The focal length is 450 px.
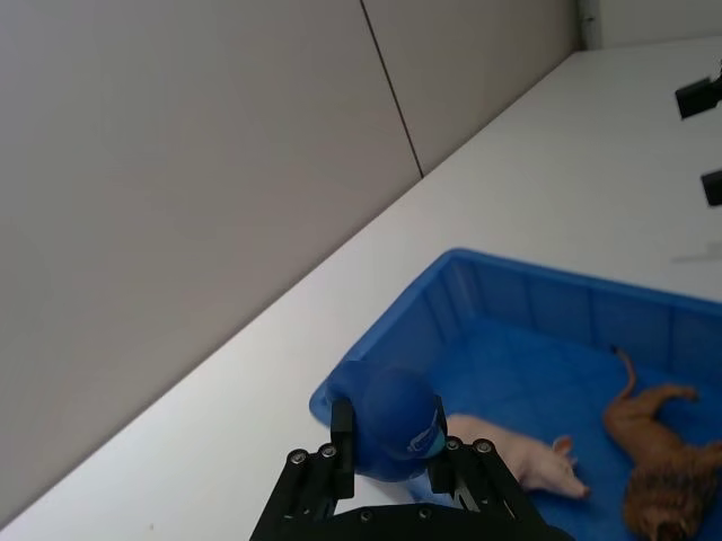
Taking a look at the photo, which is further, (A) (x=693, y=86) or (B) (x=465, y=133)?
(B) (x=465, y=133)

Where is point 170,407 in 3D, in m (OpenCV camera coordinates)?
(-0.193, 0.145, 0.445)

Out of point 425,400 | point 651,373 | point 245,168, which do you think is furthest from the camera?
point 245,168

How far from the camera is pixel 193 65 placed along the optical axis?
0.421m

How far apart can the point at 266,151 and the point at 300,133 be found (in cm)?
4.7

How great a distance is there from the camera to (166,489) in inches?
14.35

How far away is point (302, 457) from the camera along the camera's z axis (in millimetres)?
148

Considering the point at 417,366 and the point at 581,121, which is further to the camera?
the point at 581,121

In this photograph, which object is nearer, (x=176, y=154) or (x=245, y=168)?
(x=176, y=154)

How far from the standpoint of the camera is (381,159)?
58.8 cm

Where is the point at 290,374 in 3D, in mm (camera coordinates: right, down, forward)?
(-69, 106, 423)

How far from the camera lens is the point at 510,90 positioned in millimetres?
716

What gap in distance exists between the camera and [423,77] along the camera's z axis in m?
0.599

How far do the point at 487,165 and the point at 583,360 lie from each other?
0.353 m

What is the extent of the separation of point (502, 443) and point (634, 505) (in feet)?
0.227

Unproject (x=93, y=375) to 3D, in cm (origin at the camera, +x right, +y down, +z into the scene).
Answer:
(-25.9, 10.8, 42.4)

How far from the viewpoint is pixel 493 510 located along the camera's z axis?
12.9 centimetres

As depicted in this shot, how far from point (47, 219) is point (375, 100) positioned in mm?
378

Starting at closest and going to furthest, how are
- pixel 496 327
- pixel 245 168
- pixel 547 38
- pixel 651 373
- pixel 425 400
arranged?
pixel 425 400 < pixel 651 373 < pixel 496 327 < pixel 245 168 < pixel 547 38

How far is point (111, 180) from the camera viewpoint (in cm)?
39.9

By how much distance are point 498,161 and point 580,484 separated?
17.76 inches

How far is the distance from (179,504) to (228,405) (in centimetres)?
9.2

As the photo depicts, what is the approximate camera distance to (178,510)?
345mm
